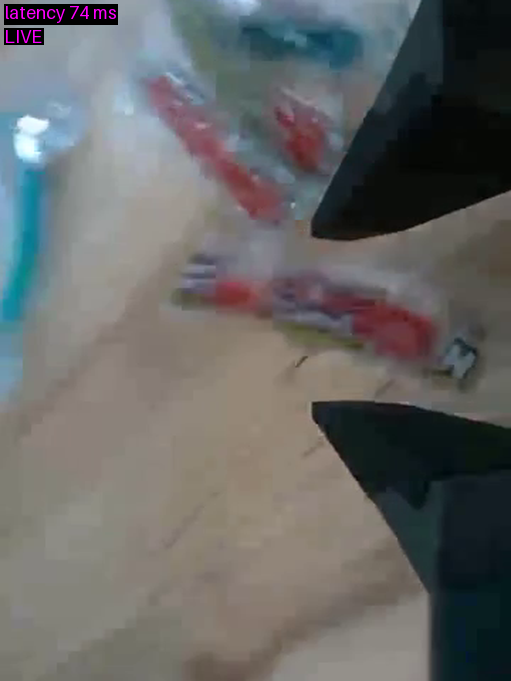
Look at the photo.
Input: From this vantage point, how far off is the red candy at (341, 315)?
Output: Looking through the camera, the red candy at (341, 315) is about 119 mm away.
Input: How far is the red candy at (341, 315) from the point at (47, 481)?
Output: The vector from the red candy at (341, 315) to the point at (47, 481) has a length of 138 mm.
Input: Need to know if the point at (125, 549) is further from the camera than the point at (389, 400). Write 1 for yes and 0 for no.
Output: 1
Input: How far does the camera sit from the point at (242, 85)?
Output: The z-distance from the camera to the point at (242, 85) is 155 mm.
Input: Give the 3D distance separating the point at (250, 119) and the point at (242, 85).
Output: Measured point to point, the point at (250, 119) and the point at (242, 85) are 14 mm apart.
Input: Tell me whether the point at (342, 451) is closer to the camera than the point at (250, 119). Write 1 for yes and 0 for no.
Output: 1
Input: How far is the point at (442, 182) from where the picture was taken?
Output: The distance from the camera to the point at (442, 182) comes out to 81 mm.
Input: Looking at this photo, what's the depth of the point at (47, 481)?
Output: Relative to the camera, the point at (47, 481) sits at a depth of 182 mm.
